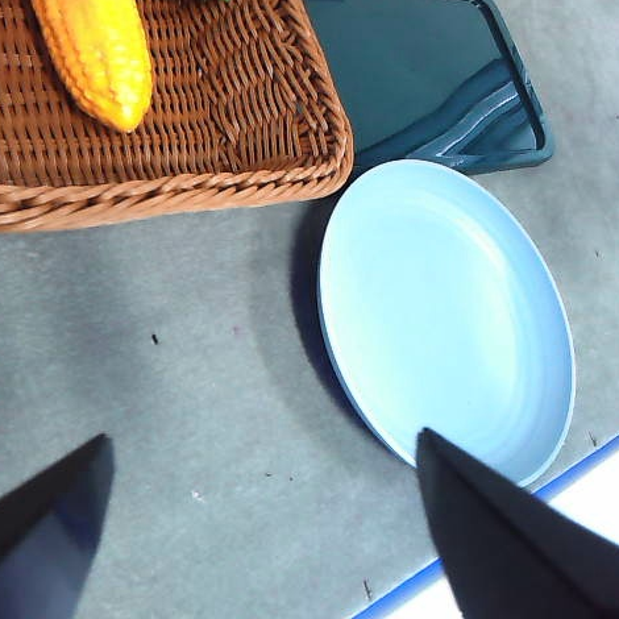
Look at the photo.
In the pointing direction, the distance still to close between the jaws and the corn is 0.17 m.
In the pointing direction, the distance still to close between the jaws and the brown wicker basket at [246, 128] is 0.22 m.
To be aimed dead at the brown wicker basket, I should move in my camera view up.
The in-plane displacement between the gripper axis and the corn amounts to 0.07 m left and 0.09 m up.
Relative to the end effector, the brown wicker basket falls on the left.
